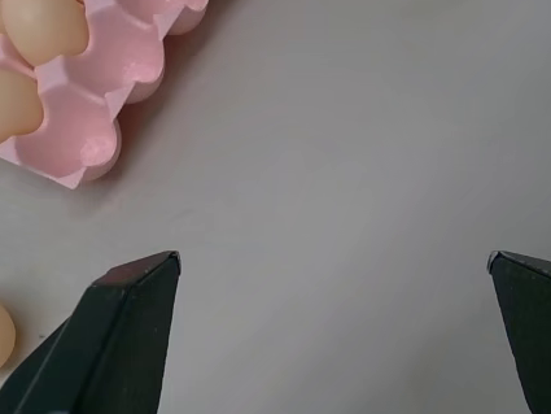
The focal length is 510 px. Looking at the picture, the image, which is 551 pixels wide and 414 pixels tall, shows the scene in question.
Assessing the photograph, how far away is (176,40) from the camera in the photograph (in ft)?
0.926

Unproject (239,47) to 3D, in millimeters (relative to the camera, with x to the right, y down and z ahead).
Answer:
(-18, -81, 269)

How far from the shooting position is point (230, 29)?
0.904ft

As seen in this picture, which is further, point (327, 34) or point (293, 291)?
point (327, 34)

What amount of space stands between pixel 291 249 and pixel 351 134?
0.196ft

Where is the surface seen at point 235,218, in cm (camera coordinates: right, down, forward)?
(-1.7, 0.6, 22.7)

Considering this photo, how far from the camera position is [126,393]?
7.0 cm

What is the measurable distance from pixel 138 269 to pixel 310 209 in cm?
13.9

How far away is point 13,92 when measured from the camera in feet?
0.806

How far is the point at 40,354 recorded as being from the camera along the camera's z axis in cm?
6.7

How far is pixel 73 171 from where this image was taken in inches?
9.66

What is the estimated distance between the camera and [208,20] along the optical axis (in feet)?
0.927

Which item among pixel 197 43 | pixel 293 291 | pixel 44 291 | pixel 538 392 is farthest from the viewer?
pixel 197 43

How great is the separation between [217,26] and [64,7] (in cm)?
7.5

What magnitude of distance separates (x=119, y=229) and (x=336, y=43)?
5.38 inches

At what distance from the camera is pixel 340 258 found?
0.205m

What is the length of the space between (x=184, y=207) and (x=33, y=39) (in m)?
0.110

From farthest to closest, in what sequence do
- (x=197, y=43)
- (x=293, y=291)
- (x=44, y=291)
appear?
(x=197, y=43) > (x=44, y=291) > (x=293, y=291)

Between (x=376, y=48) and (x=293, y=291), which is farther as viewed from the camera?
(x=376, y=48)

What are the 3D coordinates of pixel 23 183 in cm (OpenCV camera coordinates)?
(-12.9, -1.2, 26.7)

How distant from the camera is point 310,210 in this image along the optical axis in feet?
0.718

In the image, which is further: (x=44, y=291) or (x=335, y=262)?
(x=44, y=291)

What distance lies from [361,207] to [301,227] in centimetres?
2.6
